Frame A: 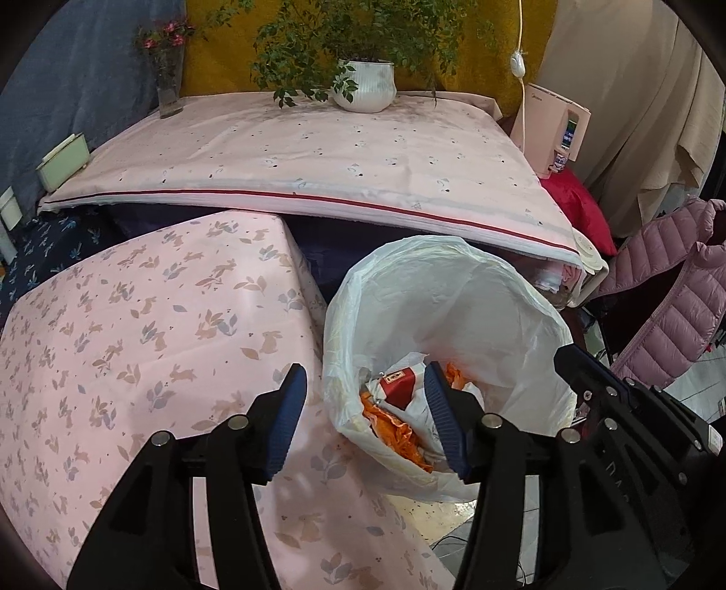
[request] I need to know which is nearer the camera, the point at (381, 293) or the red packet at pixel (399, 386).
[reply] point at (381, 293)
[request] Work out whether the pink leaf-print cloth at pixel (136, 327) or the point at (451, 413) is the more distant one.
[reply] pink leaf-print cloth at pixel (136, 327)
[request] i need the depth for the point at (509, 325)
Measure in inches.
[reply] 12.5
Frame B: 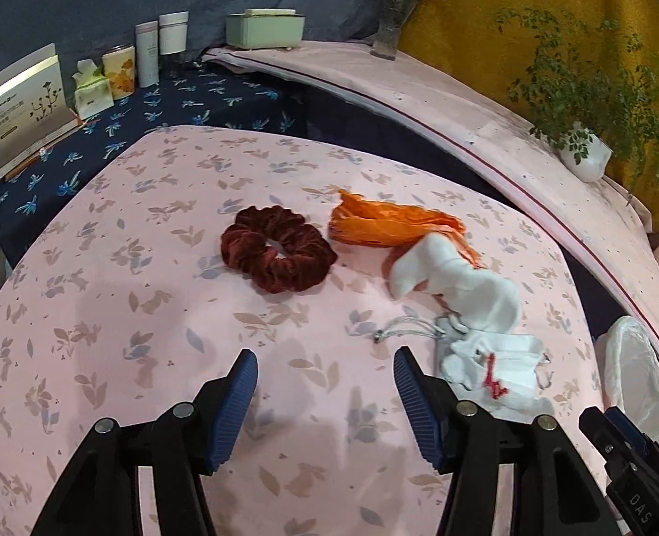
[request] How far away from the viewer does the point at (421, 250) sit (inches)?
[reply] 7.4
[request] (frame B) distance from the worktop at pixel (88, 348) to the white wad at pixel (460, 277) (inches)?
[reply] 10.7
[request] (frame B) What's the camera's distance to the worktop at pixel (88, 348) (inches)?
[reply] 6.1
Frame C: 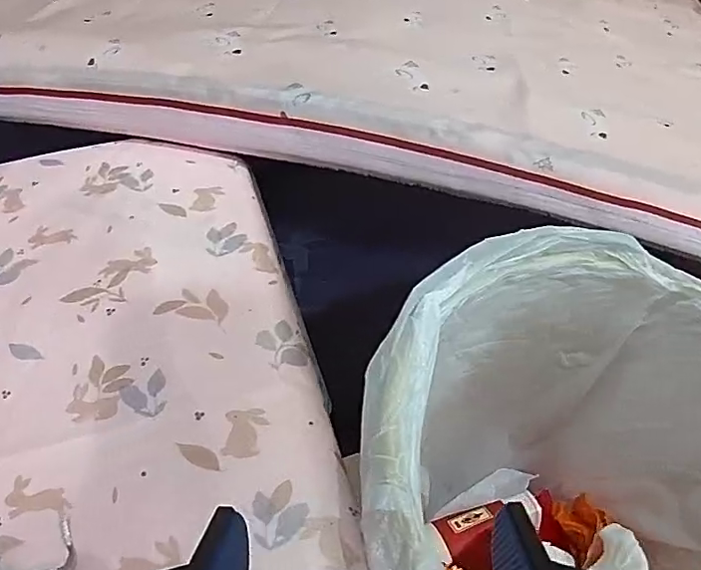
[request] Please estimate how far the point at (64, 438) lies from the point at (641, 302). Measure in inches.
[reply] 11.9
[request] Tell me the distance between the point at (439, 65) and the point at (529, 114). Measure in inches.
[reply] 3.0
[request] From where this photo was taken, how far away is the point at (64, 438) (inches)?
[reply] 9.1
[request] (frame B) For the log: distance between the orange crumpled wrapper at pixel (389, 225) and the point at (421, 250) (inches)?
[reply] 1.1
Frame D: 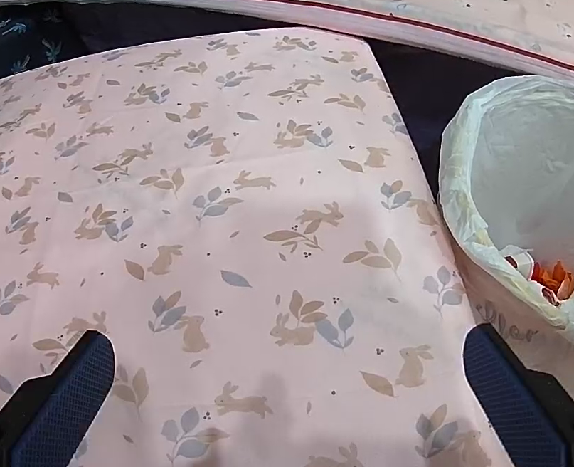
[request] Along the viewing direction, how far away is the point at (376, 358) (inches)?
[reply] 8.9
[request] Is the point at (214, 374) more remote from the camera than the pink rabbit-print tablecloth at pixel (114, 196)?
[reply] No.
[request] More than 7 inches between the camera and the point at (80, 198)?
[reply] Yes.
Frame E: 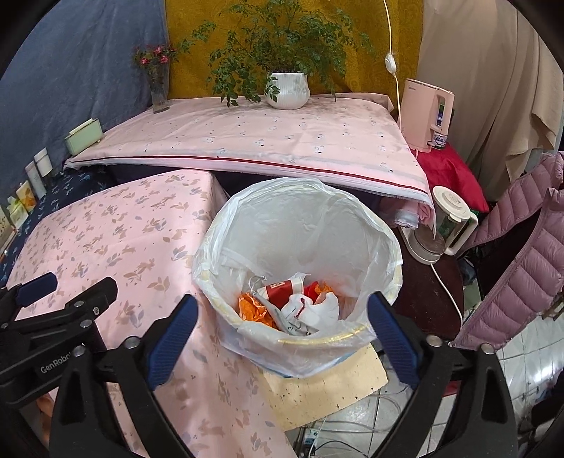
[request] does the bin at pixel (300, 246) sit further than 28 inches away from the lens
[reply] No.
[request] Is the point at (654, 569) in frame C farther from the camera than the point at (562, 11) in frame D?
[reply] No.
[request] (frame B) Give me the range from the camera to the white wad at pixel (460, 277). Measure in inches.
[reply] 6.9
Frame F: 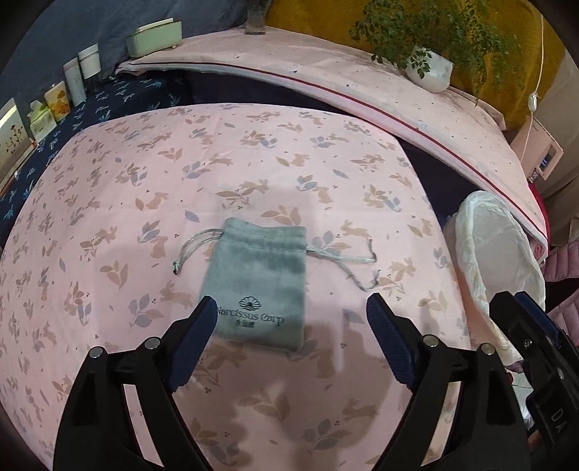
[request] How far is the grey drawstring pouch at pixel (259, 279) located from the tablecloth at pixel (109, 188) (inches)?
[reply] 8.4
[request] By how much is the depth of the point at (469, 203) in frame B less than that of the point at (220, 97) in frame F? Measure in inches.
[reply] 9.2
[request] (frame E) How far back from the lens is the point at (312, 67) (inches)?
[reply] 19.1
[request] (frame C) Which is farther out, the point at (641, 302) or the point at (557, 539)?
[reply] point at (557, 539)
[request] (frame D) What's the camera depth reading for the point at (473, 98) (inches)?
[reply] 12.6
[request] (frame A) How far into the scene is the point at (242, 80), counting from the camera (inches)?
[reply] 29.6
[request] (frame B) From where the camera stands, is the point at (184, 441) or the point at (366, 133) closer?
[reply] point at (184, 441)
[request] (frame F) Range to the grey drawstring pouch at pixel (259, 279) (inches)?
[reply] 6.5
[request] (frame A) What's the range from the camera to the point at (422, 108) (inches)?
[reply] 25.7
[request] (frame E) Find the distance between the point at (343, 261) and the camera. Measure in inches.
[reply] 15.1
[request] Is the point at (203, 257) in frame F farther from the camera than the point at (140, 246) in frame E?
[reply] No.
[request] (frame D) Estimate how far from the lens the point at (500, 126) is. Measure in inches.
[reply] 13.9
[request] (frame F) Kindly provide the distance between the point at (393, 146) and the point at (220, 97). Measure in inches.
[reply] 21.8
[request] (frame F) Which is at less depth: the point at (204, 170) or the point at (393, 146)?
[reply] point at (204, 170)
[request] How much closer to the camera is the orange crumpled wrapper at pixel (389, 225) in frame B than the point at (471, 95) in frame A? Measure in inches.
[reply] 18.6
